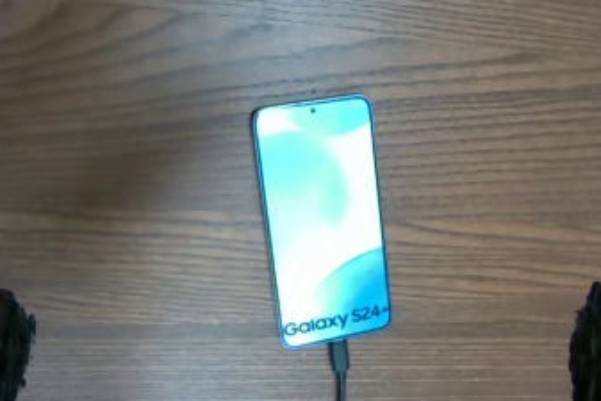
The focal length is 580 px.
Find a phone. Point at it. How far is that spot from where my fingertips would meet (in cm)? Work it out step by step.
Where the fingertips would meet: pixel (300, 323), depth ~ 9.5 cm
Phone: pixel (312, 134), depth ~ 36.0 cm
Forward = object depth - fingertip depth = 36.0 - 9.5 = 26.5 cm
Right of the fingertips ~ 0.5 cm
Down from the fingertips ~ -2.4 cm
Total distance = sqrt(forward**2 + right**2 + down**2) = sqrt(26.5**2 + 0.5**2 + (-2.4)**2) = 26.6 cm
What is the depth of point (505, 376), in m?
0.424
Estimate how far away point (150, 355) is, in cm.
36.6
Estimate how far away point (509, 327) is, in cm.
42.0
